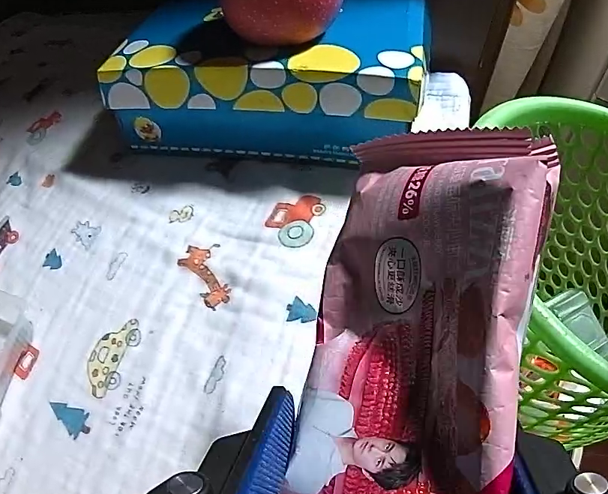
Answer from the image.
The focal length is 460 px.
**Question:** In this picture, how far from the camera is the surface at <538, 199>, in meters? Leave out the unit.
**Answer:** 0.096

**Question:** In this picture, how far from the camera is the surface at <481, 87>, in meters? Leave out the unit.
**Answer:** 0.416

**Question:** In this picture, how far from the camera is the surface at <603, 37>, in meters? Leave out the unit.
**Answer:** 0.535

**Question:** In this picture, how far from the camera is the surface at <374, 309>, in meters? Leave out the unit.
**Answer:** 0.113

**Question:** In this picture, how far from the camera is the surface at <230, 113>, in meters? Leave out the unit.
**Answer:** 0.300

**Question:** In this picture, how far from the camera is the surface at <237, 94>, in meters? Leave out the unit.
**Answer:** 0.282

